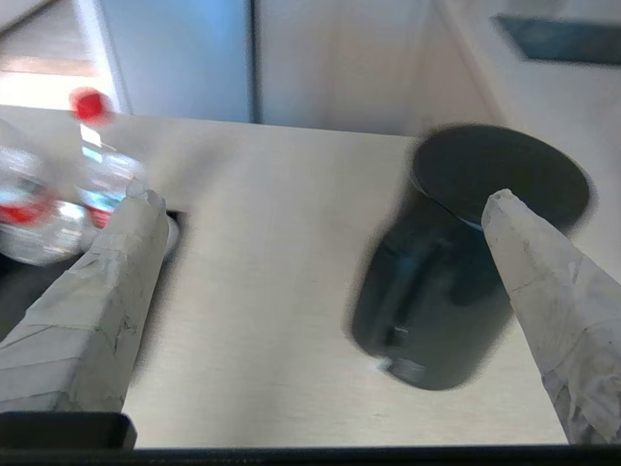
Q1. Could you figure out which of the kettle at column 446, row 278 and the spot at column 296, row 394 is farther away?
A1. The spot at column 296, row 394.

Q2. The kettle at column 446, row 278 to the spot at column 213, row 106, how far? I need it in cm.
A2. ~179.4 centimeters.

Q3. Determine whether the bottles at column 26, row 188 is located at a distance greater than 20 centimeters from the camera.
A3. Yes.

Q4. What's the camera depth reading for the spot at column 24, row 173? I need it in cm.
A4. ~41.7 centimeters.

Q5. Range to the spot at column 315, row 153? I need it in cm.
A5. ~67.5 centimeters.

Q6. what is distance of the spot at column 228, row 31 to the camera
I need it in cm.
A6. ~164.6 centimeters.

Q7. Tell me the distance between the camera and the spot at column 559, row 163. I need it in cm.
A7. ~31.3 centimeters.

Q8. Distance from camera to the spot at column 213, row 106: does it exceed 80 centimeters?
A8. Yes.

